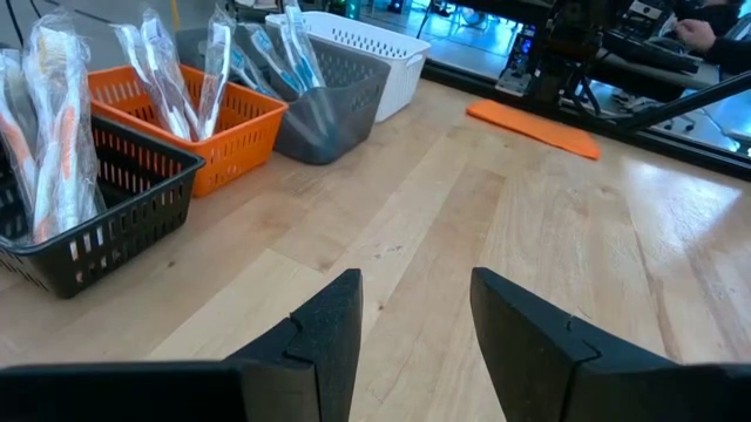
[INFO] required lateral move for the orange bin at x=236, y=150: left
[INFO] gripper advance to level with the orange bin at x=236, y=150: 21.1 centimeters
